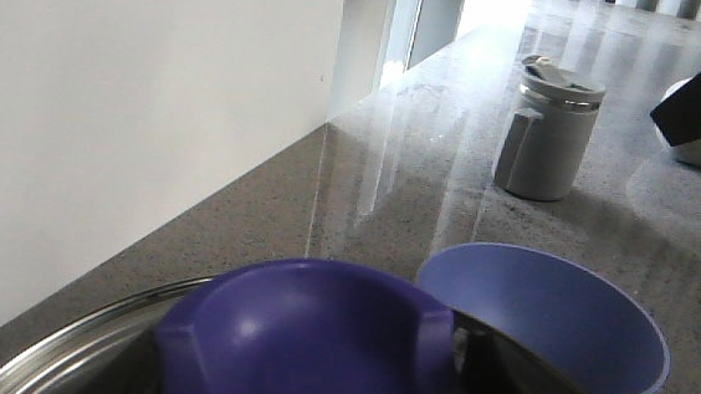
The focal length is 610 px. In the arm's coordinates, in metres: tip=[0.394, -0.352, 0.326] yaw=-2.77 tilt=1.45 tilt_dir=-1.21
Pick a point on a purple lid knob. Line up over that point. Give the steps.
Purple lid knob: at (323, 373)
Spot straight below the gripper: (321, 372)
Error right in the picture ≈ 0.001 m
Error up in the picture ≈ -0.007 m
Picture right, in the arm's axes = (cos(yaw), sin(yaw)) = (cos(-2.77), sin(-2.77)) = (-0.932, -0.363)
Picture up, in the arm's axes = (-sin(yaw), cos(yaw)) = (0.363, -0.932)
Move = error right × picture right + error up × picture up = 0.001 × (-0.932, -0.363) + (-0.007) × (0.363, -0.932) = (-0.003, 0.006) m
Goal = tip + move = (0.394, -0.352) + (-0.003, 0.006) = (0.391, -0.346) m
Length of the move = √((-0.003)² + 0.006²) = 0.007 m
Already lined up (within 0.02 m)? 0.007 < 0.02, so yes
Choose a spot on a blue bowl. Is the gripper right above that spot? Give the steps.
Blue bowl: at (559, 308)
Spot straight below the gripper: (321, 372)
Error right in the picture ≈ 0.191 m
Error up in the picture ≈ 0.262 m
Picture right, in the arm's axes = (cos(yaw), sin(yaw)) = (cos(-2.77), sin(-2.77)) = (-0.932, -0.363)
Picture up, in the arm's axes = (-sin(yaw), cos(yaw)) = (0.363, -0.932)
Move = error right × picture right + error up × picture up = 0.191 × (-0.932, -0.363) + 0.262 × (0.363, -0.932) = (-0.083, -0.314) m
Goal = tip + move = (0.394, -0.352) + (-0.083, -0.314) = (0.311, -0.666) m
Length of the move = √((-0.083)² + (-0.314)²) = 0.325 m
Lined up (within 0.02 m)? 0.325 ≥ 0.02, so no
